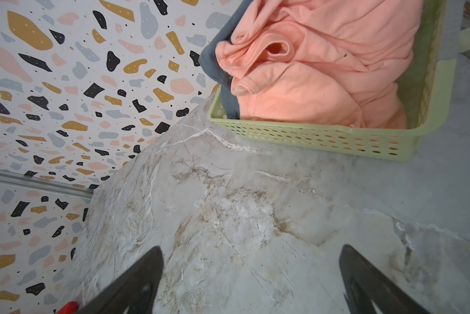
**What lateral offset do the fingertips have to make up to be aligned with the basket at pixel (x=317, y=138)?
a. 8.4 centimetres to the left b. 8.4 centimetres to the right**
b

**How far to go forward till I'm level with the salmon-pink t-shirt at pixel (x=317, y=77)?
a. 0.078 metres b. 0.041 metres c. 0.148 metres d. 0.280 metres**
c

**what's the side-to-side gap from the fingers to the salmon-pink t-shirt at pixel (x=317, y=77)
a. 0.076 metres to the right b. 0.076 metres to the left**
a

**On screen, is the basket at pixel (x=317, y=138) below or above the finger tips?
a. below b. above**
b

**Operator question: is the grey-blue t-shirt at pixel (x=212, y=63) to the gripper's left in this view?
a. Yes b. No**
a

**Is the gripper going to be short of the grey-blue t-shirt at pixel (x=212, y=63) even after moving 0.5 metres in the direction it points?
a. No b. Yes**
a

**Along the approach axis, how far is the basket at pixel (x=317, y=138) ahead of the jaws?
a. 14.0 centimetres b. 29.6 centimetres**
a

